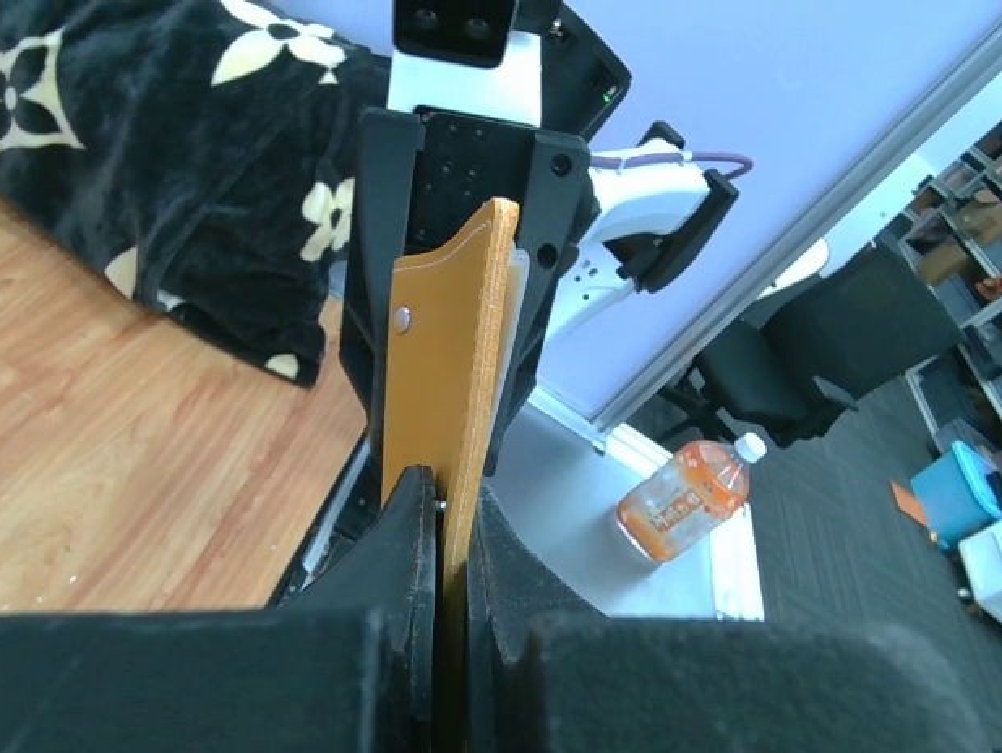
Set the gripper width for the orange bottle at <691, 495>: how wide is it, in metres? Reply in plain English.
The orange bottle at <691, 495> measures 0.089 m across.

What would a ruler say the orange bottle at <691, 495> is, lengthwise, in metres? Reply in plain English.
The longest measurement of the orange bottle at <691, 495> is around 0.201 m.

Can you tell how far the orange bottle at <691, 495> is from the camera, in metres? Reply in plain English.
Looking through the camera, the orange bottle at <691, 495> is about 0.818 m away.

